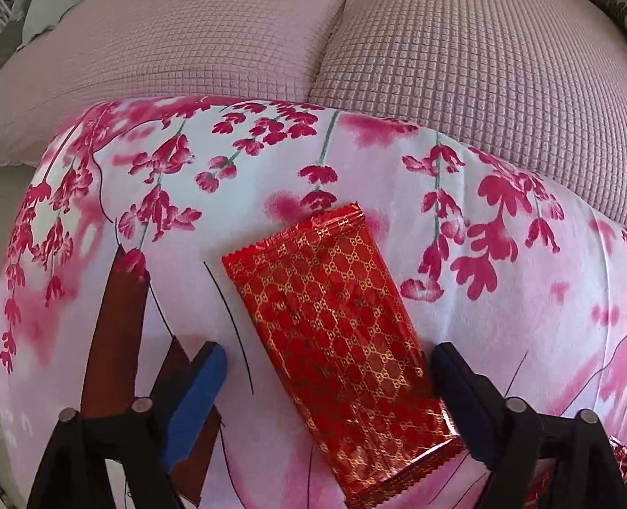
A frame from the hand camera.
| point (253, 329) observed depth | 10.8 centimeters |
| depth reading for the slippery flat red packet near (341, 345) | 10.1 centimeters |
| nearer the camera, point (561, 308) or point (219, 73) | point (561, 308) |
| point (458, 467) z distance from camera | 9.3 centimeters |
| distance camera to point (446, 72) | 14.2 centimeters |
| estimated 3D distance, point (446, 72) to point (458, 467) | 22.0 centimeters |
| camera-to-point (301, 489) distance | 9.5 centimeters |
